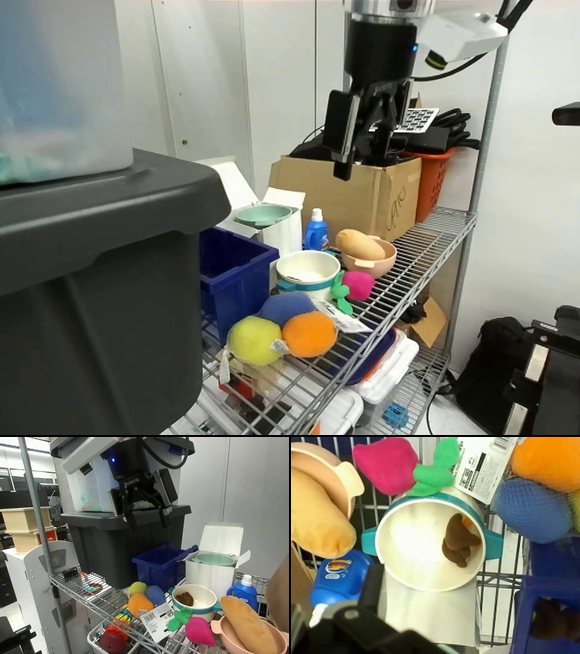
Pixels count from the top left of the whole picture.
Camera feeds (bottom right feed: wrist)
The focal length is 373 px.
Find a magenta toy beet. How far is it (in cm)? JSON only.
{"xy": [387, 465], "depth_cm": 39.8}
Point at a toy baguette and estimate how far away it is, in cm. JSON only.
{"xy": [306, 510], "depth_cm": 39.9}
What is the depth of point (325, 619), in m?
0.114
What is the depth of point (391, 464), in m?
0.399
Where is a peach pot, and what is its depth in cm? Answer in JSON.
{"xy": [321, 464], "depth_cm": 41.2}
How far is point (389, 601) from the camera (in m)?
0.458
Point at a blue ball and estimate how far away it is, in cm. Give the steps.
Position in the image: (533, 510)
Edges: (494, 496), (571, 527)
Size in pixels = √((571 - 494)² + (527 - 496)²) = 83 px
Physical size ≈ 8.5 cm
Distance = focal length · physical size / size in pixels = 373 · 8.5 / 83 = 38.2 cm
